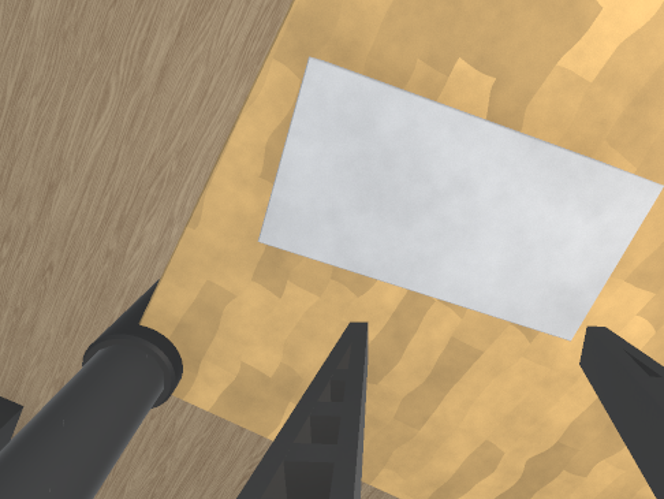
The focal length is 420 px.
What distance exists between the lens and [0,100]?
4.009ft

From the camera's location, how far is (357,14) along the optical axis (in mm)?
306

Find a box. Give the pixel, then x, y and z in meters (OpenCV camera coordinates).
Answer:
(448,203), at (0.078, -0.031, 0.275)

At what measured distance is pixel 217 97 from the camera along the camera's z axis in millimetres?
1161

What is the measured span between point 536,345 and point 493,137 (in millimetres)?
240

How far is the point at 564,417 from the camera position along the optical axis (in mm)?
433

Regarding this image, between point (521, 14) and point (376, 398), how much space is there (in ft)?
1.217

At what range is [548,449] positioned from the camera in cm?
45.1

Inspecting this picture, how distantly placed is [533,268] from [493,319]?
0.121 metres

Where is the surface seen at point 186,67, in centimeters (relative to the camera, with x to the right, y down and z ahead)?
(-38.6, -48.6, 113.8)

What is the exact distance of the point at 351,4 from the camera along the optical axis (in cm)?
30.4

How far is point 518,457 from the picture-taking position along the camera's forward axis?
1.504 ft

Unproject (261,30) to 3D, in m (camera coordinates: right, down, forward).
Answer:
(-0.181, -0.567, 1.083)

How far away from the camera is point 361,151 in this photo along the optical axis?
0.267 m

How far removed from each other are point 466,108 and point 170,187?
1.116 metres
